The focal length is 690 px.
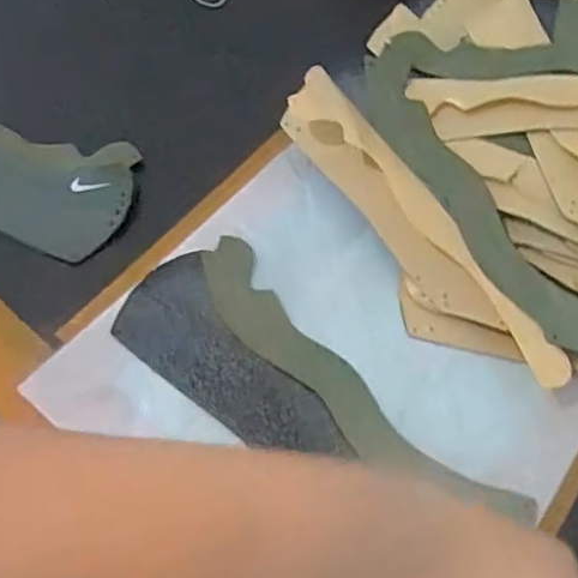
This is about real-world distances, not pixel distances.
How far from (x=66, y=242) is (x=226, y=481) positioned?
274mm

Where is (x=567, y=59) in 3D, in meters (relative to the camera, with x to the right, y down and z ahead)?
(0.199, -0.163, 0.468)

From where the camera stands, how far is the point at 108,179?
489 mm

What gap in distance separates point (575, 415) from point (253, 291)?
21.0 cm

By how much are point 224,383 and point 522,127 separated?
0.258 m

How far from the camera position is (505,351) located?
16.77 inches

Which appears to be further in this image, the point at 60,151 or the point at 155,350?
the point at 60,151

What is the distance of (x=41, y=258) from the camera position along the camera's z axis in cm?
46.3

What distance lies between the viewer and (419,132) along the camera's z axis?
0.466 m

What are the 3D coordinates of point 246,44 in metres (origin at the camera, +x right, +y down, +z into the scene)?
(-0.048, -0.275, 0.752)

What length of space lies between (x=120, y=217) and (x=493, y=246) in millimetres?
251

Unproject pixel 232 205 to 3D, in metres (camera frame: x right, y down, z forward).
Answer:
(-0.040, -0.060, 0.485)

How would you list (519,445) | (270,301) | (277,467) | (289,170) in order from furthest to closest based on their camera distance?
(289,170) → (270,301) → (519,445) → (277,467)

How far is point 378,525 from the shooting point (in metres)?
0.263

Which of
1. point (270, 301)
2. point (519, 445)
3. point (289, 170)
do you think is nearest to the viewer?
point (519, 445)

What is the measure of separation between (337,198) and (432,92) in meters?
0.100

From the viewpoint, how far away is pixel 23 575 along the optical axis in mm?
214

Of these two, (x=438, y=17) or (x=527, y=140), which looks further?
(x=438, y=17)

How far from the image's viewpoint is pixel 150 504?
23.6cm

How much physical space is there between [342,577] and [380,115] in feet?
1.029

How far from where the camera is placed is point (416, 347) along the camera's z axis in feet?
1.435

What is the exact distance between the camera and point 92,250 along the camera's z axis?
1.537ft

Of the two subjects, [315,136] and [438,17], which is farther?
[438,17]
